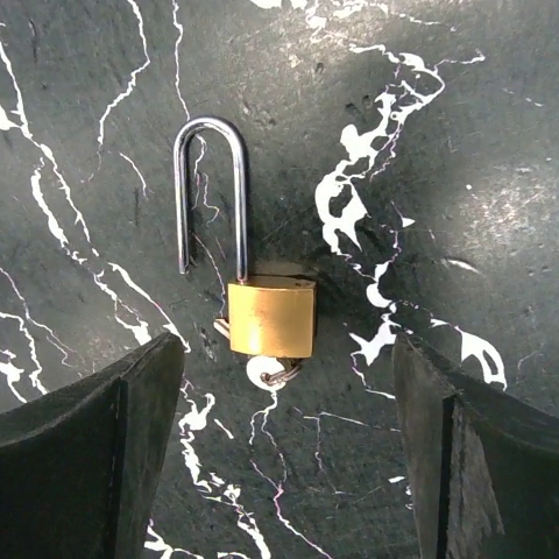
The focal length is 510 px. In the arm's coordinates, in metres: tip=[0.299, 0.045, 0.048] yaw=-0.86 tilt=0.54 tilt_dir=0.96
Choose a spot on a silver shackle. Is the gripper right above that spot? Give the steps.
Silver shackle: at (206, 122)
Going straight down, the gripper lands at: (298, 312)
Error right in the picture ≈ -0.031 m
Error up in the picture ≈ 0.061 m
Picture right, in the arm's axes = (cos(yaw), sin(yaw)) = (cos(-0.86), sin(-0.86)) = (0.652, -0.758)
Picture up, in the arm's axes = (-sin(yaw), cos(yaw)) = (0.758, 0.652)
Move = error right × picture right + error up × picture up = -0.031 × (0.652, -0.758) + 0.061 × (0.758, 0.652) = (0.026, 0.063) m
Target = tip + move = (0.299, 0.045) + (0.026, 0.063) = (0.325, 0.108) m
Length of the move = √(0.026² + 0.063²) = 0.068 m
Lined up (within 0.02 m)? 0.068 ≥ 0.02, so no
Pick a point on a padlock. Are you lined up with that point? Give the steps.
Padlock: at (271, 299)
Going straight down, the gripper lands at: (298, 312)
Error right in the picture ≈ -0.009 m
Error up in the picture ≈ 0.004 m
Picture right, in the arm's axes = (cos(yaw), sin(yaw)) = (cos(-0.86), sin(-0.86)) = (0.652, -0.758)
Picture up, in the arm's axes = (-sin(yaw), cos(yaw)) = (0.758, 0.652)
Move = error right × picture right + error up × picture up = -0.009 × (0.652, -0.758) + 0.004 × (0.758, 0.652) = (-0.003, 0.009) m
Target = tip + move = (0.299, 0.045) + (-0.003, 0.009) = (0.296, 0.054) m
Length of the move = √((-0.003)² + 0.009²) = 0.009 m
Lined up (within 0.02 m)? 0.009 < 0.02, so yes
